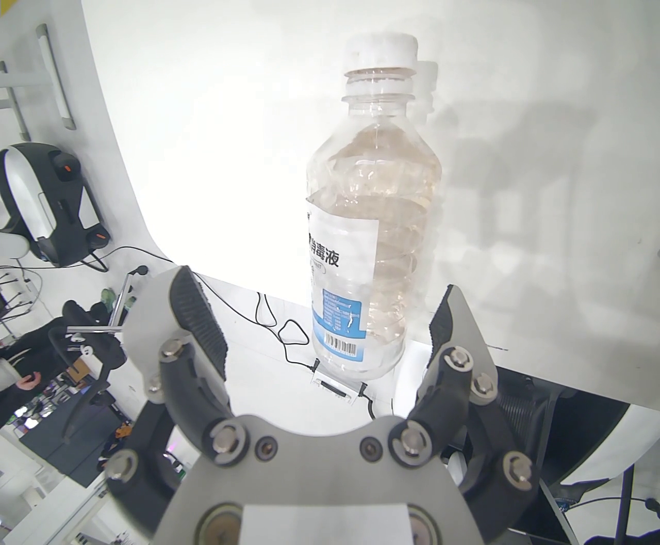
Estimate the distance from the camera to the surface at column 261, row 76.

152 mm.

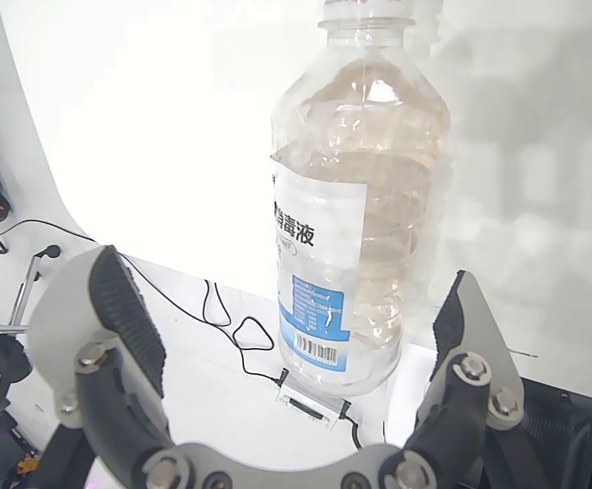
Estimate the distance from the camera to the surface at column 495, row 433.

77 mm.

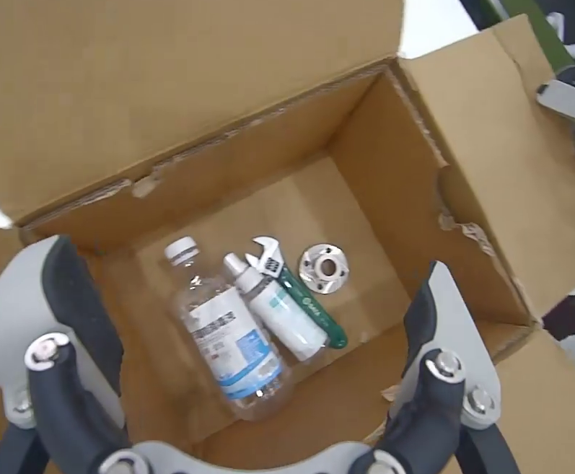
Estimate the distance from the camera to the open cardboard box at pixel column 406, row 165.

320 mm.

